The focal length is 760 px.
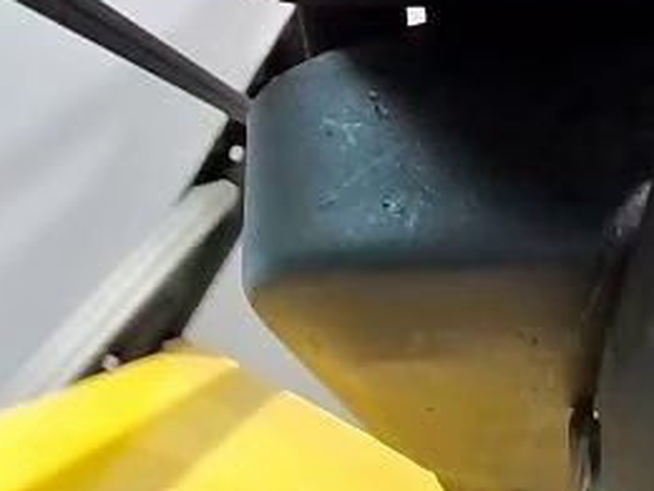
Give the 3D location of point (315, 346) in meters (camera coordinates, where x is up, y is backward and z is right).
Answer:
(-0.012, -0.099, -0.001)

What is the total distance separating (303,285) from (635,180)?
40 mm

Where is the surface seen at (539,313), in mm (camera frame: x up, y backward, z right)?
(-8, -81, 23)

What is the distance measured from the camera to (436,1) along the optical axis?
0.260 ft

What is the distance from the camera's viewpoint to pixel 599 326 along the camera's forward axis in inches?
3.13

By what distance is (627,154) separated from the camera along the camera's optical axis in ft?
0.239

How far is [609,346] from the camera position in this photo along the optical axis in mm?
77

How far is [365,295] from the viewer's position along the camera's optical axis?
0.089m

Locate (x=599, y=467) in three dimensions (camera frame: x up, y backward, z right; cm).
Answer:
(-2.6, -8.6, 3.1)

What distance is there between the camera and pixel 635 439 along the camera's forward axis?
75 mm

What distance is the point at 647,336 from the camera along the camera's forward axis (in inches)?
2.74

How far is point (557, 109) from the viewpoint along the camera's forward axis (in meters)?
0.078

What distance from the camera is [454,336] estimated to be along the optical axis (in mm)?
89
